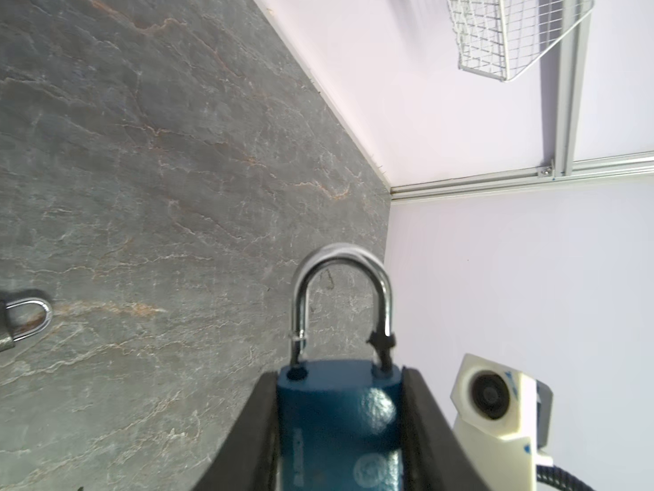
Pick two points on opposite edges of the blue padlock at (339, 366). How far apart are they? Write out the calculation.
Actual span ≈ 3.4 cm
Endpoints: (283, 367), (397, 366)
Span in pixels = sqrt((397 - 283)^2 + (367 - 366)^2) = 114 px
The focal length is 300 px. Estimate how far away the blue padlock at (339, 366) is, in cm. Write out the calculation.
Depth = focal length * actual span / span in pixels = 300 * 3.4 / 114 = 8.9 cm
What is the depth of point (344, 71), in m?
0.555
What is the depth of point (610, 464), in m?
0.487
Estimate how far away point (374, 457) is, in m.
0.082
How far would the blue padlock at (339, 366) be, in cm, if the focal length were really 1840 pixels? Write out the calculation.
Depth = focal length * actual span / span in pixels = 1840 * 3.4 / 114 = 54.9 cm
